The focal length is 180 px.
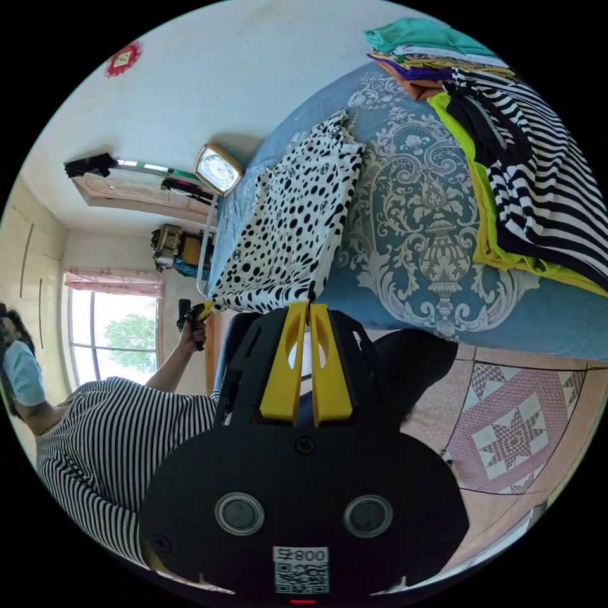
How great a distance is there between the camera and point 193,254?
2.510 meters

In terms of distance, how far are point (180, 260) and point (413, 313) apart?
3142 mm

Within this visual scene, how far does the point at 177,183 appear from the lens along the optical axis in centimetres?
111.2

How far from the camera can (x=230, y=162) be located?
92.8cm

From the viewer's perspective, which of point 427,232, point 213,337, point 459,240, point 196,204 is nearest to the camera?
point 459,240

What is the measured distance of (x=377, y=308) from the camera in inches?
11.54

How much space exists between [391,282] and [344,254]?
12.2cm

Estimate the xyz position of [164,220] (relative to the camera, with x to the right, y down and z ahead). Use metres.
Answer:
(-2.111, -1.328, 1.969)

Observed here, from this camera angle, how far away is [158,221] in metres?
1.948

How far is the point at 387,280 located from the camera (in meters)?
0.277

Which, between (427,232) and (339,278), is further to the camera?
(339,278)

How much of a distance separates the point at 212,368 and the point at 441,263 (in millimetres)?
4142

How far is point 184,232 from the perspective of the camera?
7.874ft

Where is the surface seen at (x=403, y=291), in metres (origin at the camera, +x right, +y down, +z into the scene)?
(0.155, -0.028, 0.255)

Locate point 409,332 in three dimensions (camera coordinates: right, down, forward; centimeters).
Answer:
(18.6, 4.2, 28.4)

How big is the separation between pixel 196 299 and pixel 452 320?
3.906m

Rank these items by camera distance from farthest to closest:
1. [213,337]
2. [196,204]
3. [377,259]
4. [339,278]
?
[213,337] → [196,204] → [339,278] → [377,259]

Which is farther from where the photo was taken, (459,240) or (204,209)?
(204,209)

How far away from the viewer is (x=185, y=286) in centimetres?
311.5

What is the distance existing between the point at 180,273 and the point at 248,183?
9.277ft

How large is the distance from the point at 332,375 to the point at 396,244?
28.4 cm

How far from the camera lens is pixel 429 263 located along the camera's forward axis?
0.747 ft
